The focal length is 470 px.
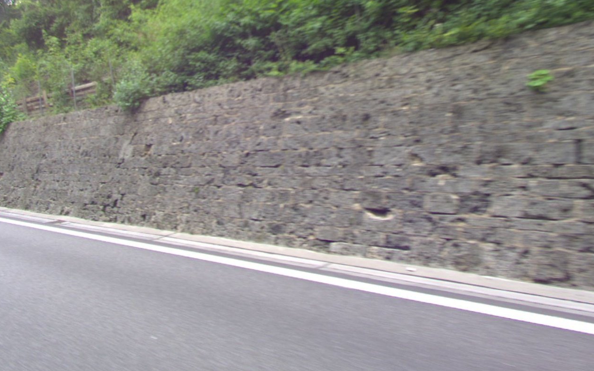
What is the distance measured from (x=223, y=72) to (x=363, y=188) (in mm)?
4631

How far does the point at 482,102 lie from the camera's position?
644cm

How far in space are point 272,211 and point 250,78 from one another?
11.1 feet

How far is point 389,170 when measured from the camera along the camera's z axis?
702 centimetres

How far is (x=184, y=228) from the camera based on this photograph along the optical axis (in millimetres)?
9502

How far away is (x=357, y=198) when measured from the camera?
7211 mm

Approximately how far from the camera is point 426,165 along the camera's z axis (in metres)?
6.68

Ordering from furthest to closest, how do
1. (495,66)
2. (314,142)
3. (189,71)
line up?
(189,71) → (314,142) → (495,66)

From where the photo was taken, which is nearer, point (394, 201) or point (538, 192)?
point (538, 192)

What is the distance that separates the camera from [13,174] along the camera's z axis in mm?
15750

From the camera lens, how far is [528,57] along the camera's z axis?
6.16 meters

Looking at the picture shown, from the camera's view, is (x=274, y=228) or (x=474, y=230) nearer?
(x=474, y=230)

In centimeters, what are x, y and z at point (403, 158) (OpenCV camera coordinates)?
(154, -38, 691)

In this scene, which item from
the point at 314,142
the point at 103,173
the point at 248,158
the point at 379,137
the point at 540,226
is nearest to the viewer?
the point at 540,226

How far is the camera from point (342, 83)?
7820 mm

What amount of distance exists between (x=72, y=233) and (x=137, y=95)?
3574mm

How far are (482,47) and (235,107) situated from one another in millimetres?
4693

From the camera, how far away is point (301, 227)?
7.71 metres

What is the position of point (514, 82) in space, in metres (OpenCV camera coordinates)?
(2.78, -1.30, 6.18)

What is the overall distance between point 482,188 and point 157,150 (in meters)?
7.26

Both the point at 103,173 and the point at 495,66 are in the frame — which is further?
the point at 103,173

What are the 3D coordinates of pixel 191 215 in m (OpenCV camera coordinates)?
(-2.14, 0.59, 9.46)

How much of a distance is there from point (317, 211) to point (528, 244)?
3042mm
